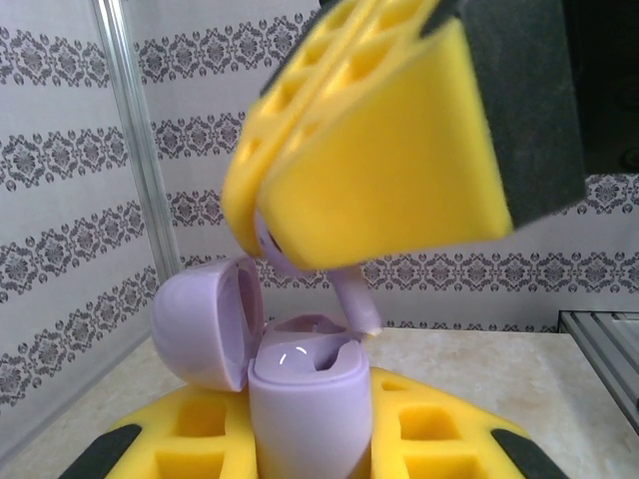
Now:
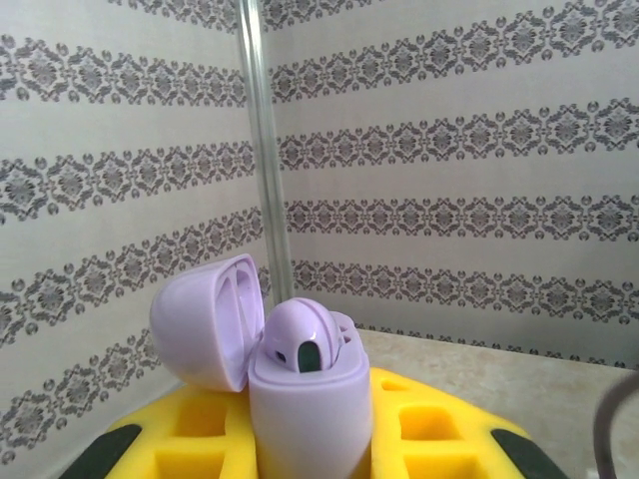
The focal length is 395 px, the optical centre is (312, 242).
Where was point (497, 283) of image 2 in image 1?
[388, 264]
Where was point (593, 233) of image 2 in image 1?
hidden
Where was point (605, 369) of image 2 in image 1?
[482, 334]
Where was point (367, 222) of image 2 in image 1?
hidden
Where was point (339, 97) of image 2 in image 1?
[218, 77]
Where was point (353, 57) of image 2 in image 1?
[230, 34]
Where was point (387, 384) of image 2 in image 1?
on the gripper
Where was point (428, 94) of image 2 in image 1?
hidden
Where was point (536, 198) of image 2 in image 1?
hidden
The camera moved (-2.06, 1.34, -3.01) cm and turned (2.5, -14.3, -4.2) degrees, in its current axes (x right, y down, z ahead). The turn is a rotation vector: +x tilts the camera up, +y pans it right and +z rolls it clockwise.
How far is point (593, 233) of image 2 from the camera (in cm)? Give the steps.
Same point in image 1: hidden, so can't triangulate
Depth by eye ≈ 58.8 cm
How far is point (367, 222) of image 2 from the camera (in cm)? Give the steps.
Same point in image 1: hidden, so can't triangulate
Depth by eye ≈ 76.7 cm
